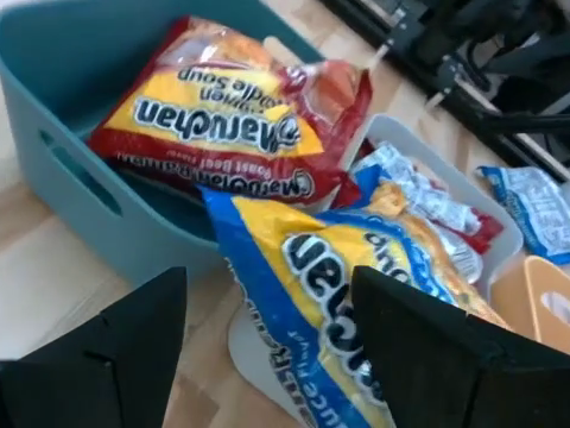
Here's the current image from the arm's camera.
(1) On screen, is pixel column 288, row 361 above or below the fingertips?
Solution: In the camera image, pixel column 288, row 361 is below the fingertips.
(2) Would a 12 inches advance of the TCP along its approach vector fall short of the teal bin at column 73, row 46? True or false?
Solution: False
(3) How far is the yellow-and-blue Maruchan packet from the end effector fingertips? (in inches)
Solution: Straight-line range from the fingertips to the yellow-and-blue Maruchan packet: 0.5 inches.
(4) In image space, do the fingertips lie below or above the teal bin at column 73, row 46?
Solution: The fingertips appear below the teal bin at column 73, row 46 in the 2D image.
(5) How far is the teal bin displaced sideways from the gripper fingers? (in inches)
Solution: The left-right offset of the teal bin with respect to the end effector is 3.9 inches to the left.
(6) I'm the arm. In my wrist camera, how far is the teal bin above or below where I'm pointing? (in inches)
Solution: Looking through the wrist camera, the vertical separation between the gripper's forward line and the teal bin is 2.8 inches up.
